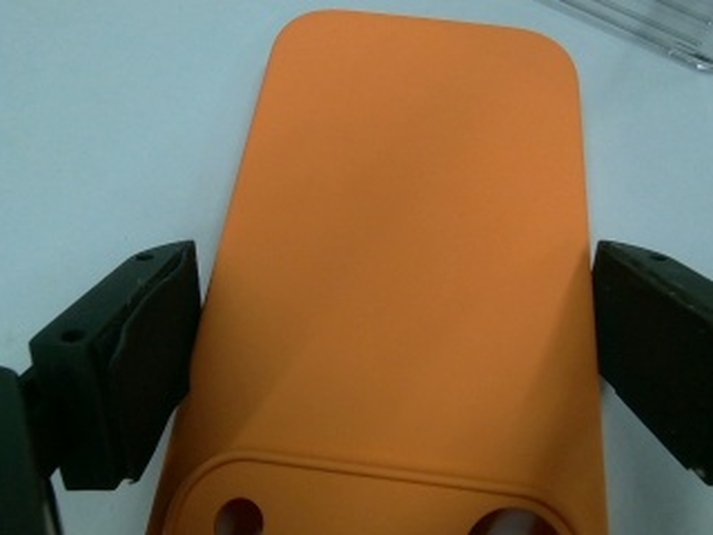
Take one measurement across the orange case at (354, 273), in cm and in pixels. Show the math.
Physical size ≈ 6.7 cm
Endpoints: (215, 273), (587, 273)
Size in the image = 587 - 215 = 372 px
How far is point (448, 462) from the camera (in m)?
0.074
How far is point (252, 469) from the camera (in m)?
0.073
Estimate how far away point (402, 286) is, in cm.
8.6
